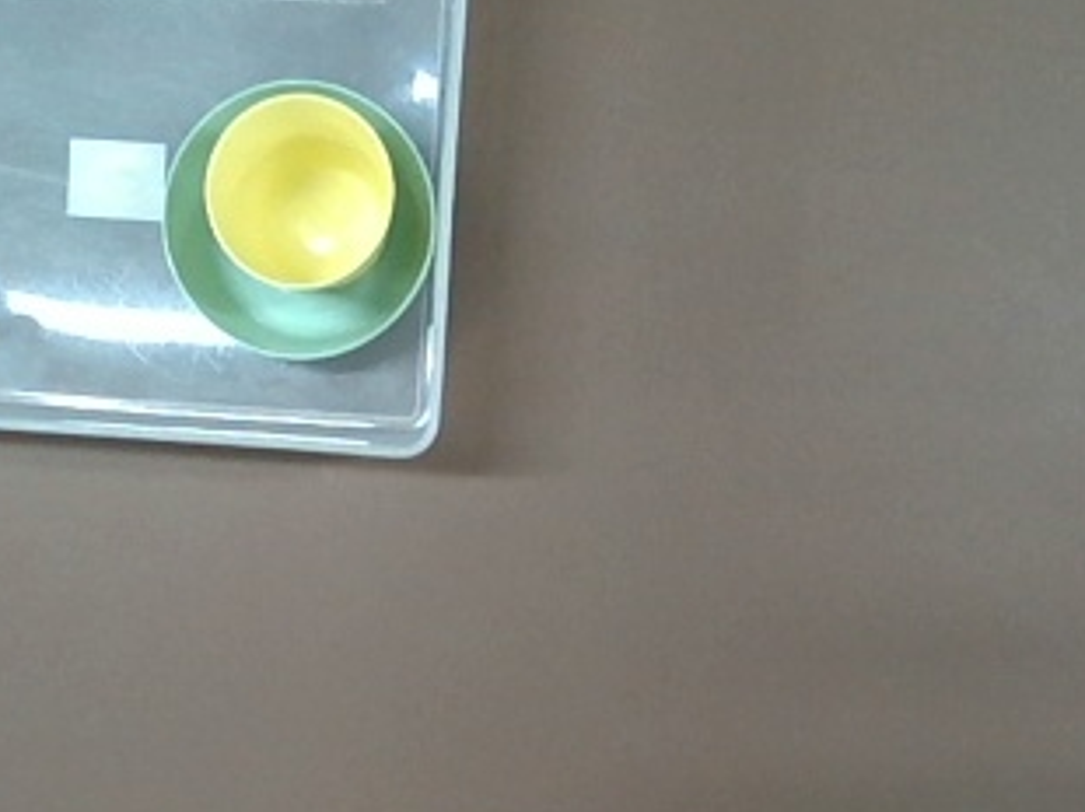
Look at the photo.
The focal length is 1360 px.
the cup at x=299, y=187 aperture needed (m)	0.08
